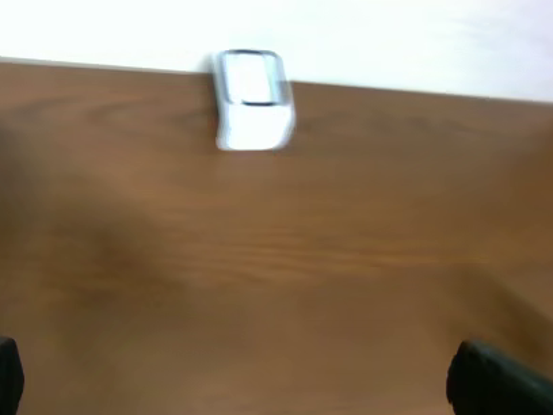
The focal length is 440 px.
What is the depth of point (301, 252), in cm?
53.7
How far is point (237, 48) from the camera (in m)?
0.587
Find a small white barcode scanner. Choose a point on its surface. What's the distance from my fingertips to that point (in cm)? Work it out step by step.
Where the fingertips would meet: at (228, 363), depth ≈ 9.5 cm
Small white barcode scanner: at (251, 84), depth ≈ 58.0 cm
Ahead = object depth - fingertip depth = 58.0 - 9.5 = 48.5 cm
Right of the fingertips ≈ 2.5 cm
Down from the fingertips ≈ -19.6 cm
Total distance = sqrt(ahead^2 + right^2 + down^2) = sqrt(48.5^2 + 2.5^2 + (-19.6)^2) = 52.4 cm
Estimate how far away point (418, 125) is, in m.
0.752
